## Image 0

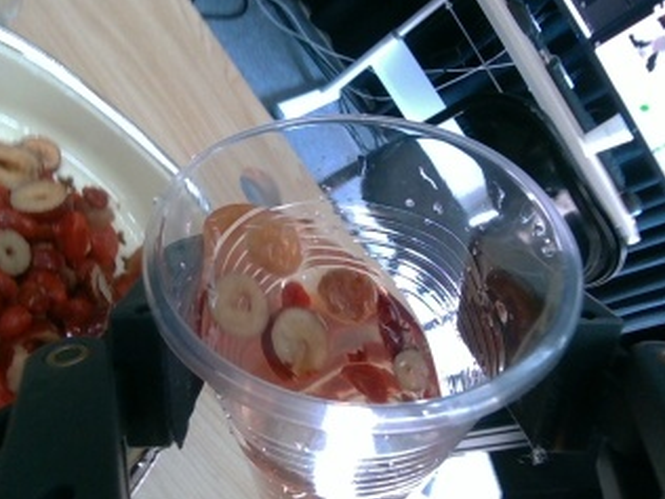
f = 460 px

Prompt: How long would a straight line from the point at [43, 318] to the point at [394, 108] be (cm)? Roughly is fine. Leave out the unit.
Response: 205

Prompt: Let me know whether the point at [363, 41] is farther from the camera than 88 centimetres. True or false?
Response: true

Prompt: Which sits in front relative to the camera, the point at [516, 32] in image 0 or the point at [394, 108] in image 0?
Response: point at [516, 32] in image 0

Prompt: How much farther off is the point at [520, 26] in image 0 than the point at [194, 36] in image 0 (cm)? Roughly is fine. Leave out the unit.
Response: 93

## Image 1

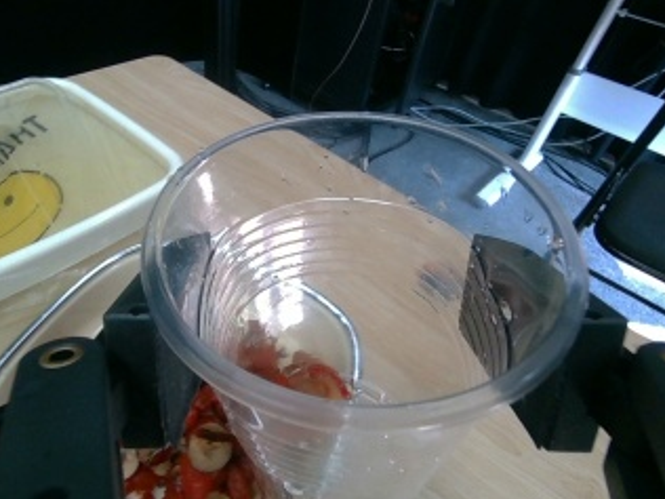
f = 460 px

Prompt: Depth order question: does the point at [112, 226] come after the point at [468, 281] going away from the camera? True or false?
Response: true

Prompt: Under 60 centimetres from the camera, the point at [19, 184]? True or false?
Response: true

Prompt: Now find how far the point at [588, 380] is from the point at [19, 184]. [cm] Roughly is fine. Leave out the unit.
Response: 37

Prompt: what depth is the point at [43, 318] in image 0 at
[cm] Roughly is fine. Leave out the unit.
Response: 11

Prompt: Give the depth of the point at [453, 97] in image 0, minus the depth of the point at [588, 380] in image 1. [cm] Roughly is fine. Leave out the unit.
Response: 181

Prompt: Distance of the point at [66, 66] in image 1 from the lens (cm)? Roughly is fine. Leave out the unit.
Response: 133

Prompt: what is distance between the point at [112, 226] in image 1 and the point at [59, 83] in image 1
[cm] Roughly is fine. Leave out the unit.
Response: 15

